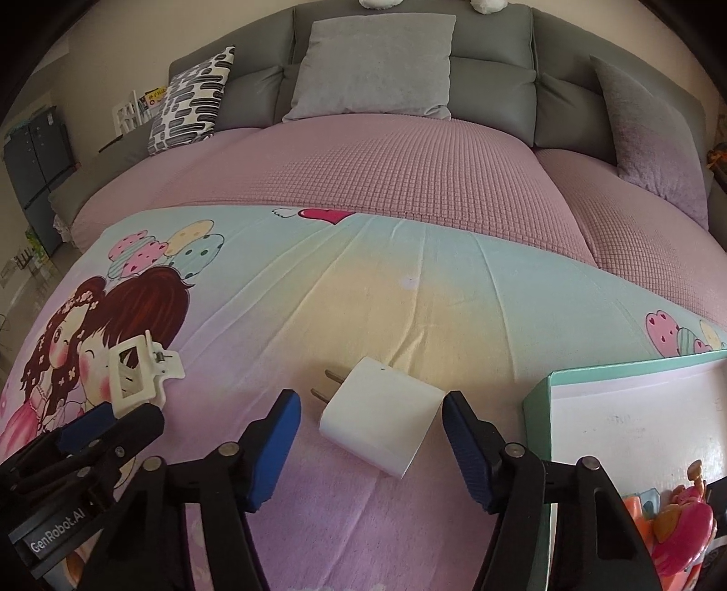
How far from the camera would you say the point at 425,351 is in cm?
14.8

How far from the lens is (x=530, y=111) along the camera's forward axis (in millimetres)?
491

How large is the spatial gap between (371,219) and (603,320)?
207 millimetres

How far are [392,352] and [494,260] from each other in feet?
0.360

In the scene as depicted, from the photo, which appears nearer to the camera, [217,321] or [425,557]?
[425,557]

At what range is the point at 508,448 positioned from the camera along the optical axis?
7.3cm

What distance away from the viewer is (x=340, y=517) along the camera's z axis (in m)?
0.102

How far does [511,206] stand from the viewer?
0.853ft

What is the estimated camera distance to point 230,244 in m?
0.220

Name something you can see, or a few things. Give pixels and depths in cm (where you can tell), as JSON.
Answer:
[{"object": "white wall charger", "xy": [379, 418], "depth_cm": 10.8}, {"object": "patterned cushion", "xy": [191, 100]}, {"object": "blanket", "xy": [363, 291], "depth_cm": 17.6}, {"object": "mint-rimmed white box", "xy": [636, 428]}]

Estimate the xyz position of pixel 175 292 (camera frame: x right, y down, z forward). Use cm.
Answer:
(-15.7, -2.3, 18.8)

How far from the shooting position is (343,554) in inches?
3.57

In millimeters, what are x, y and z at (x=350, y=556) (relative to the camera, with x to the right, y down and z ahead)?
(-8, 103, 90)

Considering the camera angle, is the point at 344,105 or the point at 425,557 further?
the point at 344,105

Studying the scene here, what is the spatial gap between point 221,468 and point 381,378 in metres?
0.074

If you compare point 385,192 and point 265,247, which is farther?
point 385,192

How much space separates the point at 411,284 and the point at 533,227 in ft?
0.588

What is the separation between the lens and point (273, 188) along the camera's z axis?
0.306 metres
